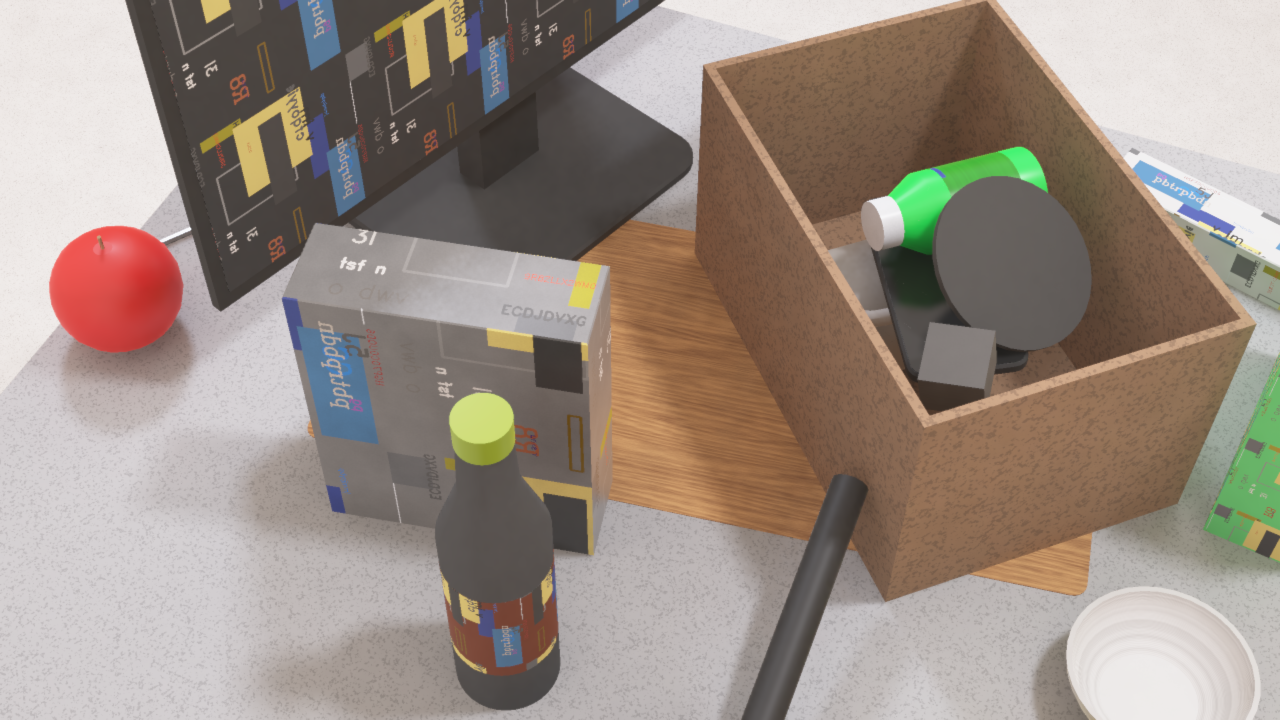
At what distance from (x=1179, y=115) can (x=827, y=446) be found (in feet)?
5.294

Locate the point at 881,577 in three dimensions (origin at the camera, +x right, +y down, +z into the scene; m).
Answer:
(0.141, 0.127, 0.990)

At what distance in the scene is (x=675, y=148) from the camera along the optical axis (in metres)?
1.226

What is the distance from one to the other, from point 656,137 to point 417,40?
0.816ft

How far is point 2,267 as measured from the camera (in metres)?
2.231

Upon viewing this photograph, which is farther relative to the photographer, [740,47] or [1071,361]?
[740,47]

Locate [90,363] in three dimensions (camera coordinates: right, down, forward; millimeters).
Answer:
(-361, 2, 1109)

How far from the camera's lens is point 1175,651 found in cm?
96.7

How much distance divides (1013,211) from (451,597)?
39.2cm

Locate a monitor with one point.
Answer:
[385, 110]

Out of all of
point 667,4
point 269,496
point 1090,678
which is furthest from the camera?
point 667,4

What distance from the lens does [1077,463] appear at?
95.4 centimetres

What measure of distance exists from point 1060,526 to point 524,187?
44.4 centimetres

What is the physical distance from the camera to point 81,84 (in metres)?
2.461

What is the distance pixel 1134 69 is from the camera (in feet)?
8.185

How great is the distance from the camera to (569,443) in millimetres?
931

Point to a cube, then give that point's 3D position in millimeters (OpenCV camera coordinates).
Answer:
(956, 366), at (172, 4, 920)

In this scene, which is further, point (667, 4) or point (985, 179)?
point (667, 4)

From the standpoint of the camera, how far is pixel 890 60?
1092mm
